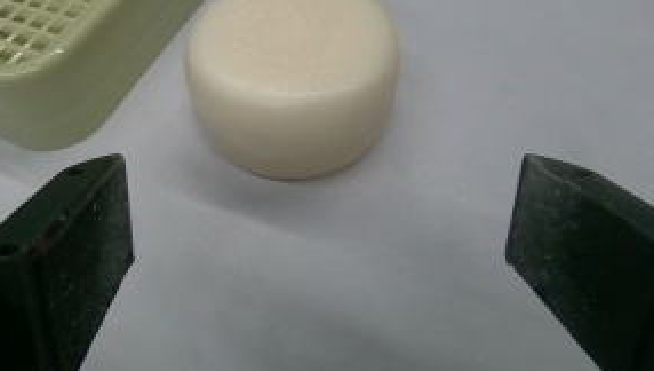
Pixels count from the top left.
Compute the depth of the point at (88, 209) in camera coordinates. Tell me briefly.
About 3 inches from the camera.

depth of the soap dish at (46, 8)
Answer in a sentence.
It's roughly 7 inches from the lens.

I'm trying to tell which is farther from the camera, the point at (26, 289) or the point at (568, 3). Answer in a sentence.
That's the point at (568, 3).

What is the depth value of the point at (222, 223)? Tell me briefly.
6 inches from the camera.

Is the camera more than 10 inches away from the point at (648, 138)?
no

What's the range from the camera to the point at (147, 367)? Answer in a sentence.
I'd estimate 5 inches.

